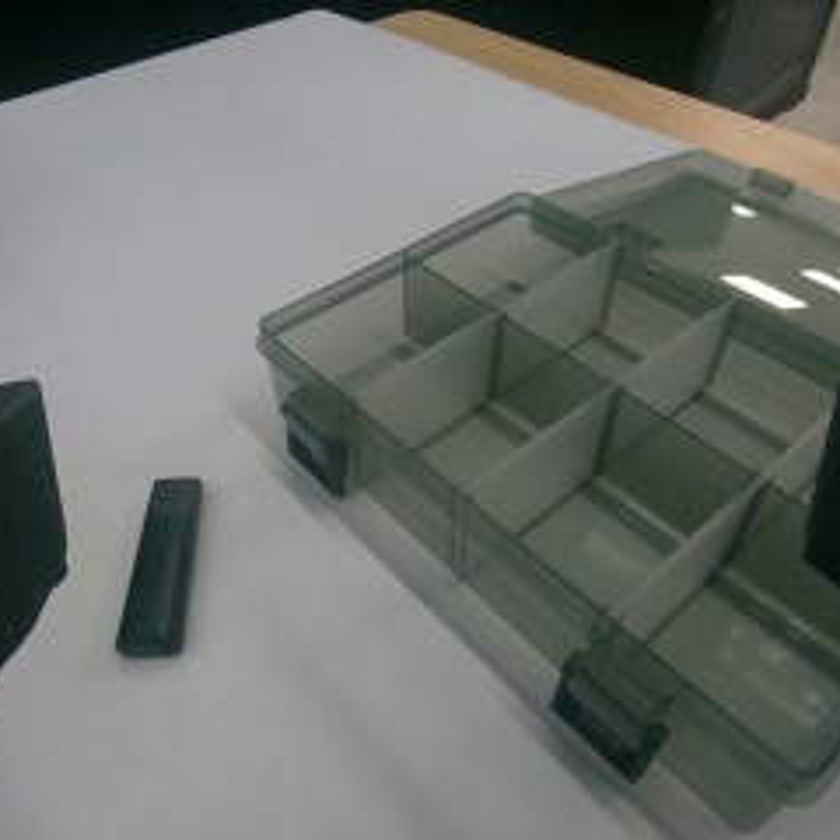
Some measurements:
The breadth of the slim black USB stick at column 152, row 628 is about 1.7 centimetres.
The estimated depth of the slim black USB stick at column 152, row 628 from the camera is 21.1 centimetres.
